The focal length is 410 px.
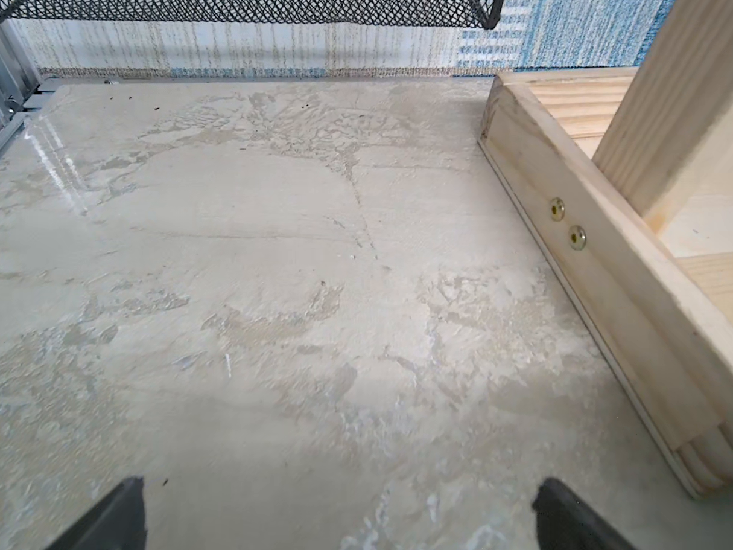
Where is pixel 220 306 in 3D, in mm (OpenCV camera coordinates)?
(-75, 14, 206)

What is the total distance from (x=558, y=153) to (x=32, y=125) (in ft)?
1.21

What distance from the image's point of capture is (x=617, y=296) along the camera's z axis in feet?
0.62

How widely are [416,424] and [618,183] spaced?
0.483 feet

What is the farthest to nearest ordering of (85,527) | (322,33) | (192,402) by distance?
1. (322,33)
2. (192,402)
3. (85,527)

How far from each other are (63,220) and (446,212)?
0.23 m

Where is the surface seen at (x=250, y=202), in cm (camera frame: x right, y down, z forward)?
(-7.4, -4.3, 24.9)

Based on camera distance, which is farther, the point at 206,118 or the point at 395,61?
the point at 395,61

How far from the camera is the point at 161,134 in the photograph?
0.29 m

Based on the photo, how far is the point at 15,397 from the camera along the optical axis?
176 millimetres

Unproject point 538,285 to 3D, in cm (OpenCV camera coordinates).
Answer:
(9.1, 0.4, 22.3)

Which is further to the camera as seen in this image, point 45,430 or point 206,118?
point 206,118

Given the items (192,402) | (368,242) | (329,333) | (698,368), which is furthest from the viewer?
(368,242)

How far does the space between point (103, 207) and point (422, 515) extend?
23.4 centimetres

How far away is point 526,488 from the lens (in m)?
0.17

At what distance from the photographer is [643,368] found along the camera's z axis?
180 mm

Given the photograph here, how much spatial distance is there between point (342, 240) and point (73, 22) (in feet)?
1.06

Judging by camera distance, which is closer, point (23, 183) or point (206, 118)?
point (23, 183)

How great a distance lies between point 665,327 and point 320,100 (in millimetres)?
265

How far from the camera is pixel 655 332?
0.563 feet

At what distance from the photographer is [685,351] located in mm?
159

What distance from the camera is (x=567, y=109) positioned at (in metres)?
0.29

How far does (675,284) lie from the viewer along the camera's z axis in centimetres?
16.4
